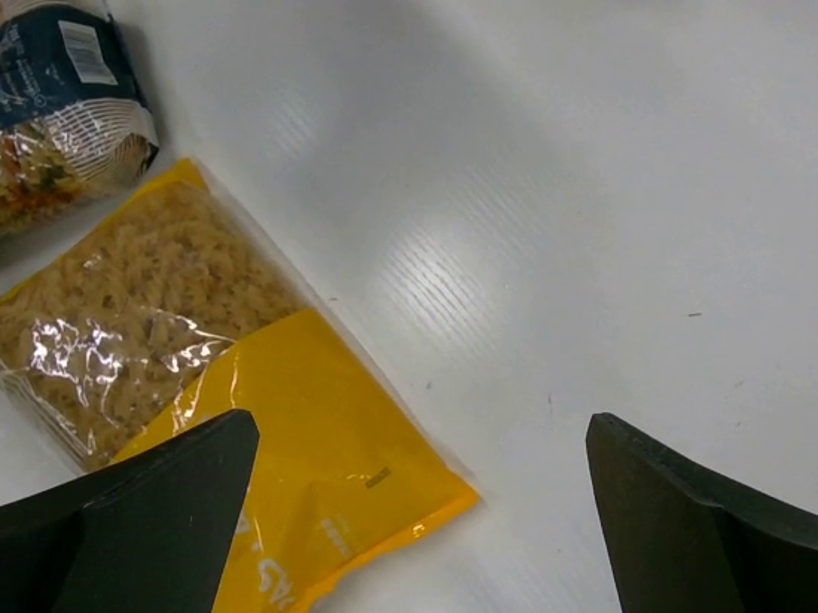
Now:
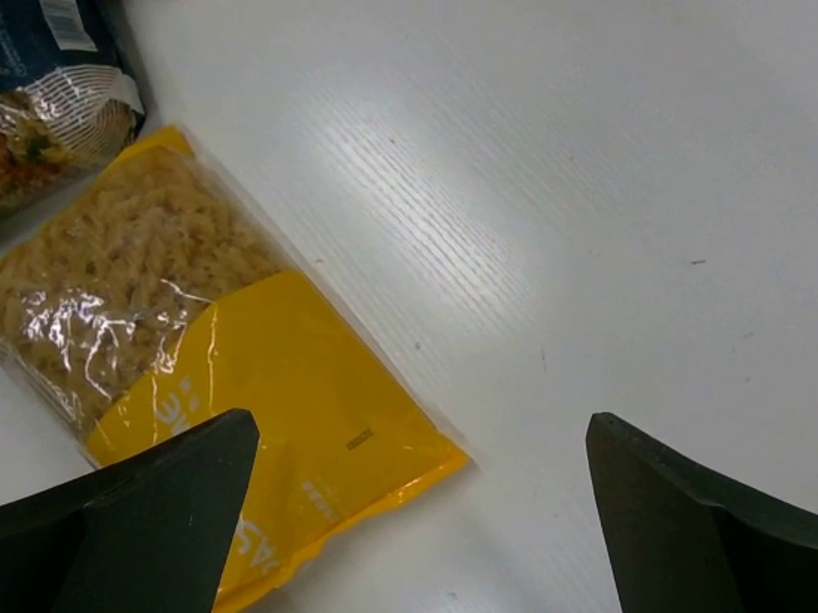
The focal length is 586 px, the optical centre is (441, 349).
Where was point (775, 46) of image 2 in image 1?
[766, 120]
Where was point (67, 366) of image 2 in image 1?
[82, 401]
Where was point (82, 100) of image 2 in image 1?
[102, 133]
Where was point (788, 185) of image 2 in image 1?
[777, 247]
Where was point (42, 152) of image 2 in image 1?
[56, 181]
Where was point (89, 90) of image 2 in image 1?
[110, 123]
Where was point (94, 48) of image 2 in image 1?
[114, 81]
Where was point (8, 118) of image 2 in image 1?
[24, 147]
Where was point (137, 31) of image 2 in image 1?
[152, 63]
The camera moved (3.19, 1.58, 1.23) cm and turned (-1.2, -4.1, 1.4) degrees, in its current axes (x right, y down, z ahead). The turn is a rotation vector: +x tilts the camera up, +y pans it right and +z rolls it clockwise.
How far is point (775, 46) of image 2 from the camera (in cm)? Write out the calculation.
In image 1: (766, 120)
Lens distortion: small
Without the rotation = (766, 120) rotated by (1.2, 4.1, -1.4) degrees = (820, 86)
Disparity in x = 820 - 775 = 45 px
Pixels from centre = 820 - 441 = 379 px
Depth = (focal length * move right - pixels from centre * move ahead) / disparity = (586 * 3.19 - 379 * 1.23) / 45 = (1869.34 - 466.17) / 45 = 1403.17 / 45 = 31.2 cm
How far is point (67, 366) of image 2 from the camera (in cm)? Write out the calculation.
In image 1: (82, 401)
Lens distortion: small
Without the rotation = (82, 401) rotated by (1.2, 4.1, -1.4) degrees = (139, 395)
Disparity in x = 139 - 67 = 72 px
Pixels from centre = 139 - 441 = -302 px
Depth = (focal length * move right - pixels from centre * move ahead) / disparity = (586 * 3.19 - (-302) * 1.23) / 72 = (1869.34 - (-371.46)) / 72 = 2240.8 / 72 = 31.1 cm
